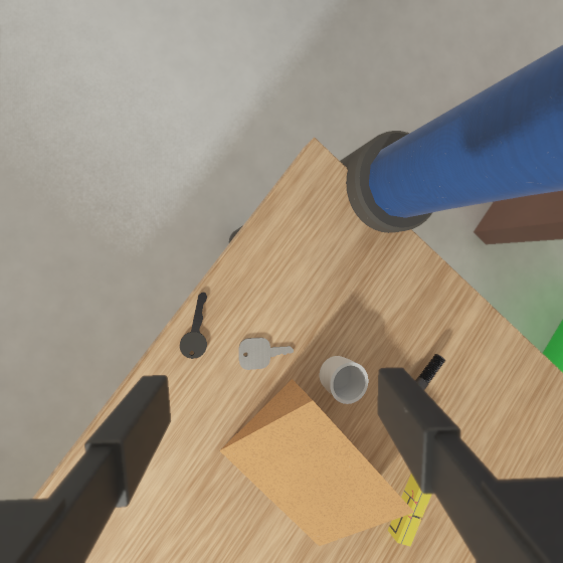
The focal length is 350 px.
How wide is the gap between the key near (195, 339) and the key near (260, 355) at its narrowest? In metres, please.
0.027
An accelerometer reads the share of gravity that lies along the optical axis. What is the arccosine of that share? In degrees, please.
16
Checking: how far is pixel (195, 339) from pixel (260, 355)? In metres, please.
0.058
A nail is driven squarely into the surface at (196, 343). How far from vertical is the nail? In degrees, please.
0
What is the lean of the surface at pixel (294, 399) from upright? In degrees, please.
0
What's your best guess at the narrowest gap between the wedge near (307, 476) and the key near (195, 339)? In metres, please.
0.073
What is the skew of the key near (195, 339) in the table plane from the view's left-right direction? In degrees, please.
69
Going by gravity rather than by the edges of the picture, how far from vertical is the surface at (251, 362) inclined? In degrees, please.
90
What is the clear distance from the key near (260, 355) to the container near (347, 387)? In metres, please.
0.032
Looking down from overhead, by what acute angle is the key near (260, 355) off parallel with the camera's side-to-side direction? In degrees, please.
0
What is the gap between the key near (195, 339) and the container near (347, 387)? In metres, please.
0.105
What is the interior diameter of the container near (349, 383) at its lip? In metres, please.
0.030
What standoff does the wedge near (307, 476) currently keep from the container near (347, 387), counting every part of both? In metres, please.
0.015
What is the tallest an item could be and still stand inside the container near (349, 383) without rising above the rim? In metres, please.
0.025
